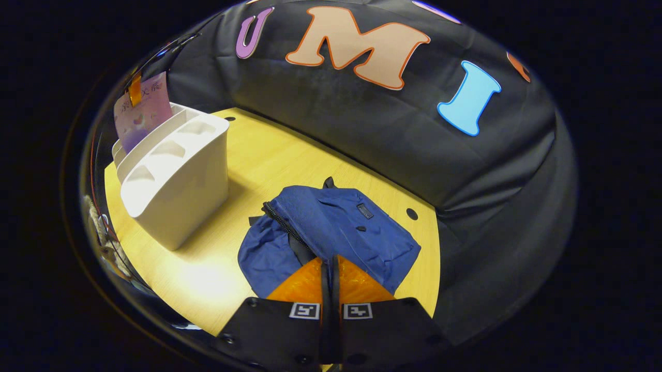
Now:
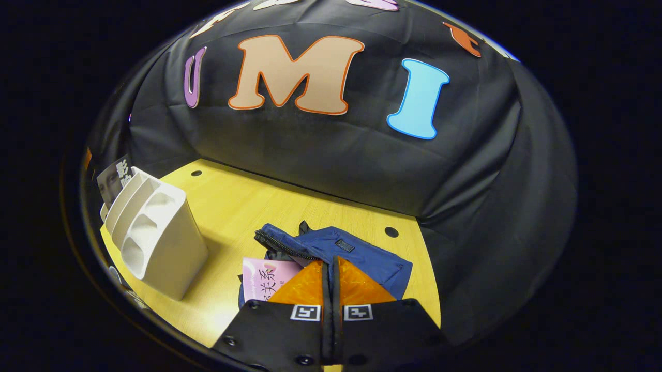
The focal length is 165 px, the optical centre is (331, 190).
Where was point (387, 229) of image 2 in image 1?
[408, 210]
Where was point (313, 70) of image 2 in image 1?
[378, 46]
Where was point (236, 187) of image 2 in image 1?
[270, 137]
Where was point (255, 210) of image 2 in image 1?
[285, 160]
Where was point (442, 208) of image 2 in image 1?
[461, 206]
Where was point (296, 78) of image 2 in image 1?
[360, 49]
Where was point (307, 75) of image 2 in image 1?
[371, 49]
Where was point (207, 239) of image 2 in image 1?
[230, 180]
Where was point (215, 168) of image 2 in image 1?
[250, 117]
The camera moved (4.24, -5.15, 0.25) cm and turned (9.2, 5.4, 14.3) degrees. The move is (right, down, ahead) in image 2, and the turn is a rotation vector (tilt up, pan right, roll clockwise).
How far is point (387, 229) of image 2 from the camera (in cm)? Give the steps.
Match in image 1: (408, 210)
Lens distortion: too large to triangulate
Depth ~ 53.6 cm
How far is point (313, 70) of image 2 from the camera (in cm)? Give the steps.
Match in image 1: (378, 46)
Lens distortion: too large to triangulate
Depth ~ 34.1 cm
